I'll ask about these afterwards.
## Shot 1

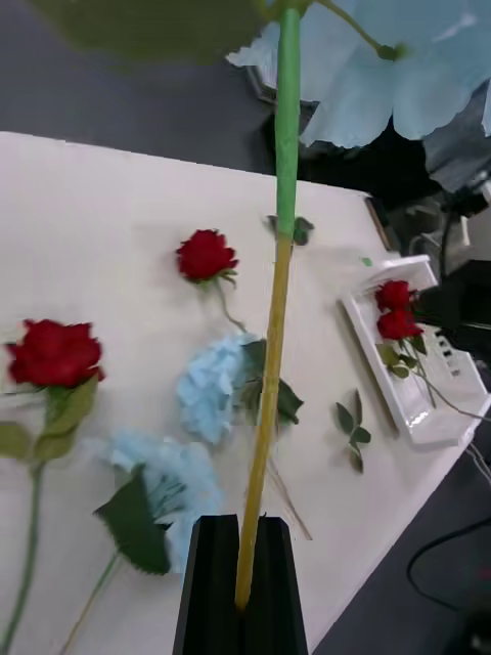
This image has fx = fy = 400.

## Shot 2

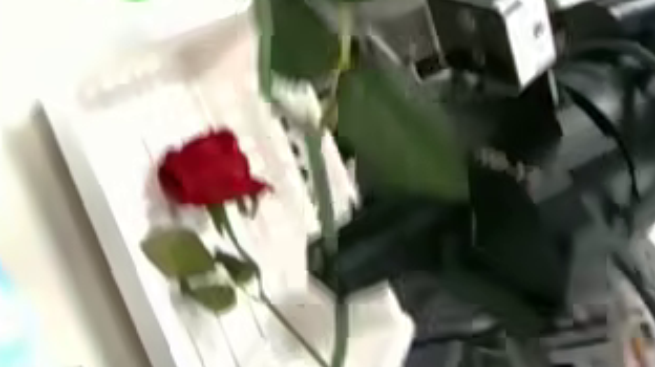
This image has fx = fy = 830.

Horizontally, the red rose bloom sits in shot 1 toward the right.
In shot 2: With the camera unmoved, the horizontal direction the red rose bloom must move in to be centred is right.
